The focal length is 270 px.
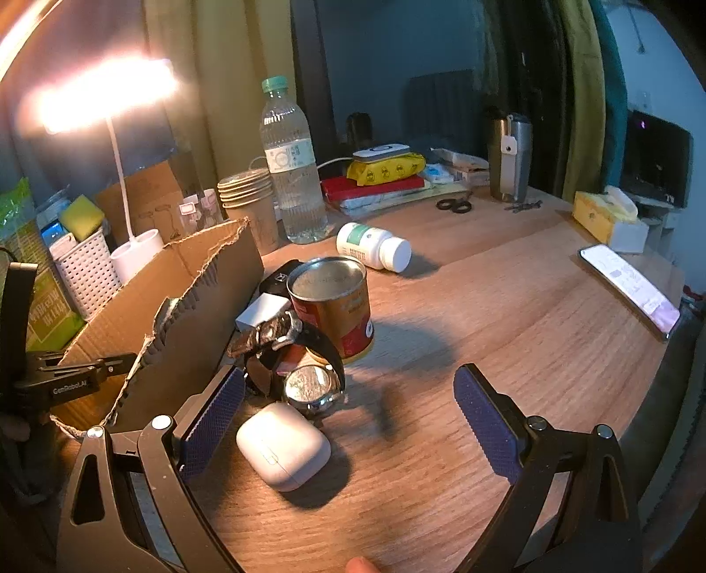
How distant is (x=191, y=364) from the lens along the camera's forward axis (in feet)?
0.54

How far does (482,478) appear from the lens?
0.11 meters

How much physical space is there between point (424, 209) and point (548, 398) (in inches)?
13.57

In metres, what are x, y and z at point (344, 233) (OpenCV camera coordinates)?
(-0.005, -0.060, 0.291)

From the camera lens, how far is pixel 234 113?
0.38 m

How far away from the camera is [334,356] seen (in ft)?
0.51

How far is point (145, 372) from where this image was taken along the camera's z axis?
12.0cm

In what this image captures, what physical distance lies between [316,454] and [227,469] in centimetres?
6.4

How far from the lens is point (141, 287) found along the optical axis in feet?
0.77

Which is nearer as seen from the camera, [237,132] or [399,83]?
[237,132]

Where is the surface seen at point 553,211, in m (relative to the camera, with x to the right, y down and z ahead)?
(0.352, -0.133, 0.359)

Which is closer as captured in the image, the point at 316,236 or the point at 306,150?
the point at 306,150

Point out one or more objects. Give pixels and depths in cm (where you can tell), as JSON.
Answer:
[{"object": "white pill bottle", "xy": [373, 246], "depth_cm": 26.6}, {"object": "water bottle", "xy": [294, 168]}, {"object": "white earbud case", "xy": [283, 445], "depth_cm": 12.3}, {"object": "small white block", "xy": [260, 311], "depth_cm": 22.5}, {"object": "wristwatch", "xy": [305, 375], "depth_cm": 18.6}, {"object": "red tin can", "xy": [333, 309], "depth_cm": 16.5}]

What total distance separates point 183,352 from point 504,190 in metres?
0.49

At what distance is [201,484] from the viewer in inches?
4.71

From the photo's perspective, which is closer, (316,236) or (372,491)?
(372,491)

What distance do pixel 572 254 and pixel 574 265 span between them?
27mm

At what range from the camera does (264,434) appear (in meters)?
0.13
